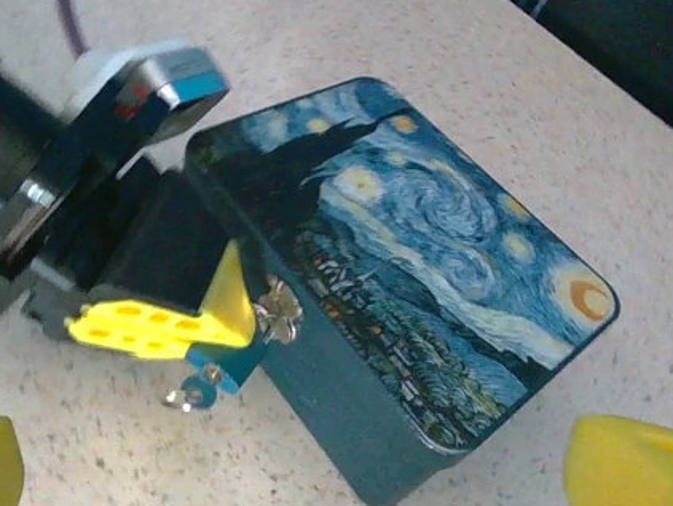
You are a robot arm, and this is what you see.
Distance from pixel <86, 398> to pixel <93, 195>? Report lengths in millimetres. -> ~108 mm
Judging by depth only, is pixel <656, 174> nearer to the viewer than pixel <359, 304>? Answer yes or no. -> no
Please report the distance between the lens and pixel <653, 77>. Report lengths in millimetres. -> ~563 mm
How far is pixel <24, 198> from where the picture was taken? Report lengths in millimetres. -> ~167 mm
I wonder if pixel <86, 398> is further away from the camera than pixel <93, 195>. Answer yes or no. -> yes
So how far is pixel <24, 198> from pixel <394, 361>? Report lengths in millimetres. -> ~140 mm
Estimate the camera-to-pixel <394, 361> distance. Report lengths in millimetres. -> ~237 mm
